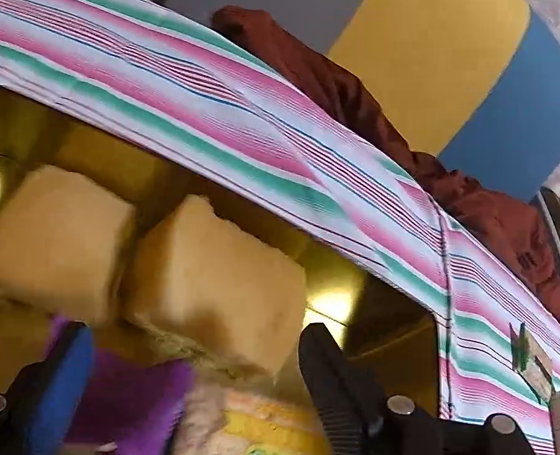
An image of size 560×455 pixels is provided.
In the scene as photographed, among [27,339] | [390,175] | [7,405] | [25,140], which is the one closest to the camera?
[7,405]

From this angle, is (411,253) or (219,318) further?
(411,253)

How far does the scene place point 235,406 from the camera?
6.04 inches

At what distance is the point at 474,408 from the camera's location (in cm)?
28.0

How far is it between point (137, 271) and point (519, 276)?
56.2cm

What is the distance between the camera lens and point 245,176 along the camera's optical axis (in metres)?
0.262

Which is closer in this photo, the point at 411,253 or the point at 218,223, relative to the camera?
the point at 218,223

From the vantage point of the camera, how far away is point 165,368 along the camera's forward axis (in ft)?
0.461

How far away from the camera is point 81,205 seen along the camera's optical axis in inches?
5.92

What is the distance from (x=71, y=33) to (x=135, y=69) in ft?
0.233

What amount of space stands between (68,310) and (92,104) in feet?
0.512

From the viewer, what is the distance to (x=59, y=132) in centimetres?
15.6

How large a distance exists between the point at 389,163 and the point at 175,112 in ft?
0.760

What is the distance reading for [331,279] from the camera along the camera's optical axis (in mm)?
208

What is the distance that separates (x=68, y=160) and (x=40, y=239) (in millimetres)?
53

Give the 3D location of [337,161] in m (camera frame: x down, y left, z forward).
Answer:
(-0.058, -0.052, 0.335)

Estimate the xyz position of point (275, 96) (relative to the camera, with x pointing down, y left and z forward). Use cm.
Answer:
(-11.7, 0.1, 33.1)

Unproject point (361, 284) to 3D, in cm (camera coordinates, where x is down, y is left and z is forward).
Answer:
(3.1, -4.6, 20.7)

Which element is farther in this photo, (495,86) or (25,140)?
(495,86)

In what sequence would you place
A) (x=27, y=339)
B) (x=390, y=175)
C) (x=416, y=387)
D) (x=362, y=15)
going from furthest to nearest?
(x=362, y=15), (x=390, y=175), (x=416, y=387), (x=27, y=339)

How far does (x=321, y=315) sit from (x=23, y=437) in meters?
0.191

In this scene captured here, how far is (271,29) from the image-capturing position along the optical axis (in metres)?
0.401

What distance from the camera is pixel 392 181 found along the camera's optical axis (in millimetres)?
370
